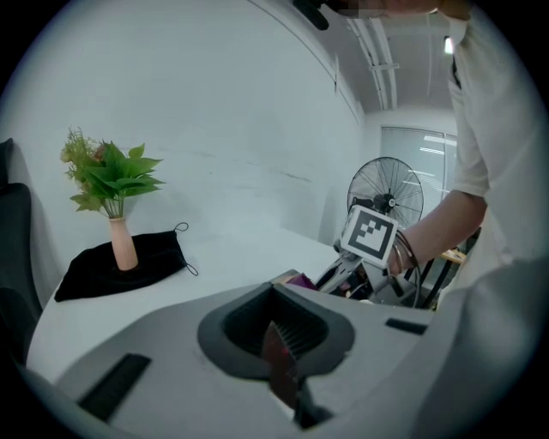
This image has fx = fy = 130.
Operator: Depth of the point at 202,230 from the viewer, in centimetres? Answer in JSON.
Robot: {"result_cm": 45.1}
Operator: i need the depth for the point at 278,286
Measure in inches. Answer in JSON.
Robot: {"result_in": 3.8}
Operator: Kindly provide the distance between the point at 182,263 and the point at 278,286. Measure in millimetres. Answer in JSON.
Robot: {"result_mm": 285}
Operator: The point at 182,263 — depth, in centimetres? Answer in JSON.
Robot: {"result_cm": 26.3}
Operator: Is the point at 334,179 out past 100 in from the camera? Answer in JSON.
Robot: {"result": false}
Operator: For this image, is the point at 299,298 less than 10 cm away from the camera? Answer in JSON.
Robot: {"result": true}
